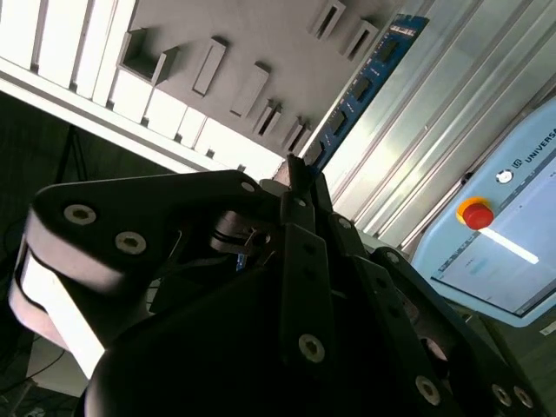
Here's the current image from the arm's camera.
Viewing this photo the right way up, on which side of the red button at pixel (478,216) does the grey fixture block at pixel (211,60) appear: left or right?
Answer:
left
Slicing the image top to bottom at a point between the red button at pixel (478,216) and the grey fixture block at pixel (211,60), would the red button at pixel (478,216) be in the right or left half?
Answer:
right
